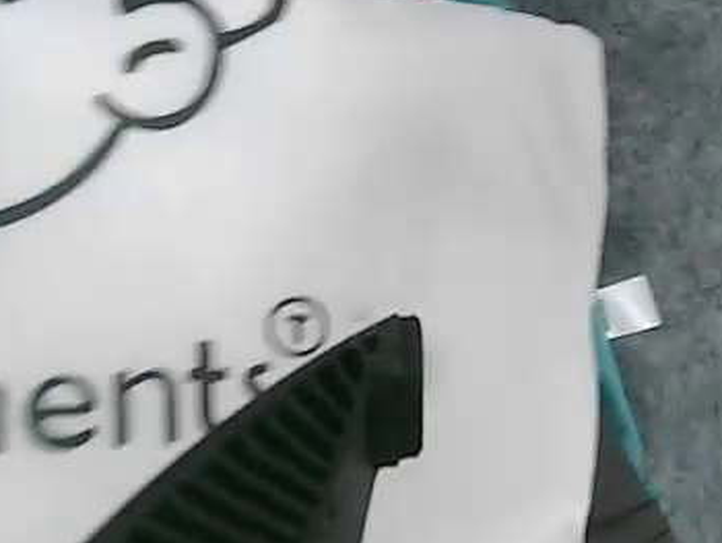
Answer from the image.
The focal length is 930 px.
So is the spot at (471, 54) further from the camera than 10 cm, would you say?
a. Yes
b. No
a
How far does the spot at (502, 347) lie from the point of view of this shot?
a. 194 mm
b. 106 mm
a
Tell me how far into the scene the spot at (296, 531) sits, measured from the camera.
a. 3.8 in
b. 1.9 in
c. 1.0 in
a
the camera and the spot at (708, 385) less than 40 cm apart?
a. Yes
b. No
a
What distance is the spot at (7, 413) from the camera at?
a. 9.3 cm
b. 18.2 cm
b
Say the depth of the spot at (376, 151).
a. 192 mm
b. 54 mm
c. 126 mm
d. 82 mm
a
